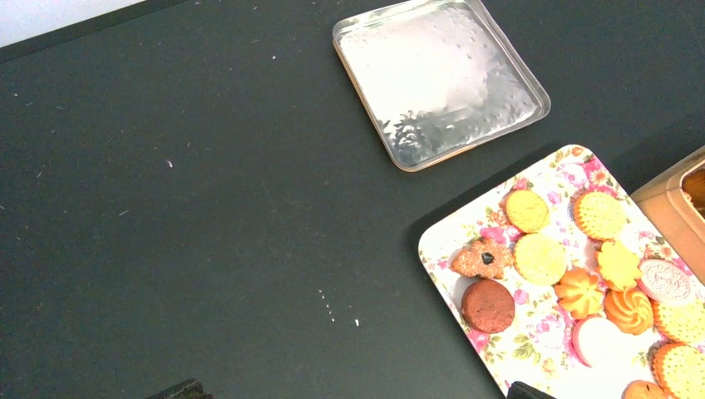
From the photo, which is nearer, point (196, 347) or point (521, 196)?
point (196, 347)

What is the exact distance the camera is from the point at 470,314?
0.30 metres

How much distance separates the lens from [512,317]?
30.0 cm

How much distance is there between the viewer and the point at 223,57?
1.243 feet

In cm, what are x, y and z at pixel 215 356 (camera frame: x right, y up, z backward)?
(-11.4, -12.5, -29.3)

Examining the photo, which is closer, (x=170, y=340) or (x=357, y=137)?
(x=170, y=340)

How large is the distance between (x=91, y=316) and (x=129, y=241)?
66 mm

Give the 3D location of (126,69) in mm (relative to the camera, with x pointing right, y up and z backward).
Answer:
(-234, 136, -367)

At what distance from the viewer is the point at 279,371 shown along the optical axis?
11.54 inches

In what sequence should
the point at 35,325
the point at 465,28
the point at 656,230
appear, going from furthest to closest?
the point at 465,28 → the point at 656,230 → the point at 35,325

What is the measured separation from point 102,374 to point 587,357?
1.303 ft

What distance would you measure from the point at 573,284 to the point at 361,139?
0.774 ft

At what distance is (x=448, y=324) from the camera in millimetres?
314

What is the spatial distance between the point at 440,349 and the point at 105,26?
0.47m

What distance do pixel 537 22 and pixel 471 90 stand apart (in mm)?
137

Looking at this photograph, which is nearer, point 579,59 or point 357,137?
point 357,137

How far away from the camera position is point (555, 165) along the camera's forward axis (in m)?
0.36

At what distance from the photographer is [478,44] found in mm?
402

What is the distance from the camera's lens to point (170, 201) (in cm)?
32.9

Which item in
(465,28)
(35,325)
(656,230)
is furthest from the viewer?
(465,28)

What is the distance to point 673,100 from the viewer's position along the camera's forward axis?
40.4cm

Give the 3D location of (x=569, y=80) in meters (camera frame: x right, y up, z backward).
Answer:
(0.240, 0.137, -0.402)

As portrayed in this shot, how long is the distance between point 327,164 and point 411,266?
124 millimetres
